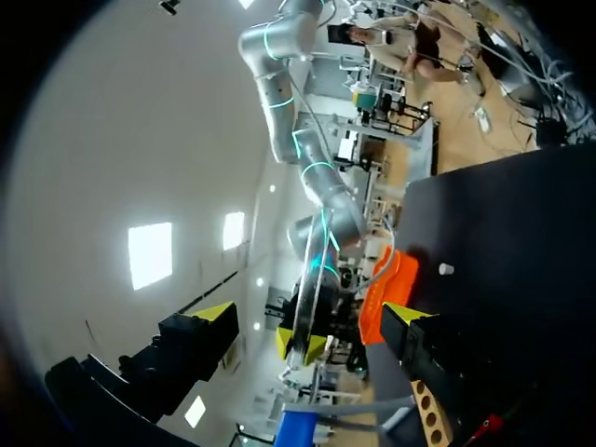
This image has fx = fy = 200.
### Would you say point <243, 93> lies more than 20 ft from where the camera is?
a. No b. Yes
a.

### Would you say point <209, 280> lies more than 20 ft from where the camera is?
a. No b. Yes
a.

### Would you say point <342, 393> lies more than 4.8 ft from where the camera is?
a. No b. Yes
b.

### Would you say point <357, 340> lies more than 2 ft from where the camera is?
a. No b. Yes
b.

